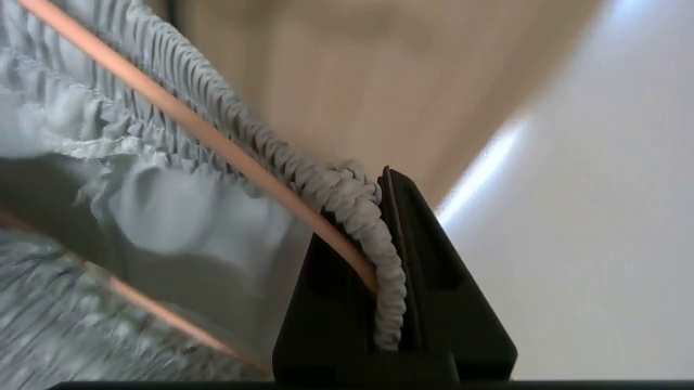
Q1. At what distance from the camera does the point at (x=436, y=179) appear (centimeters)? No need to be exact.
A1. 104

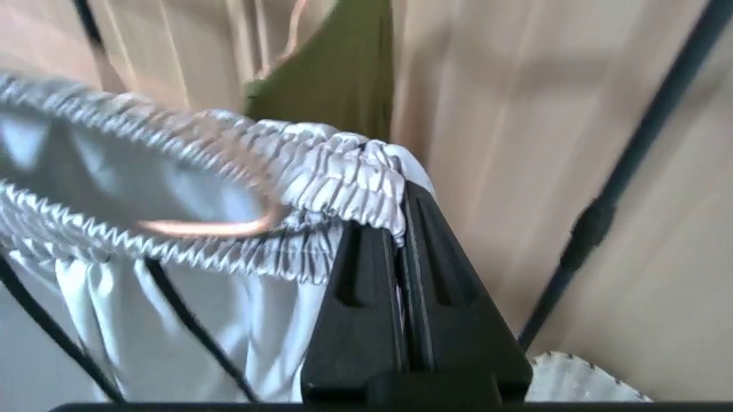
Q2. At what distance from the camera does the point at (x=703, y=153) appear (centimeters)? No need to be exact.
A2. 58

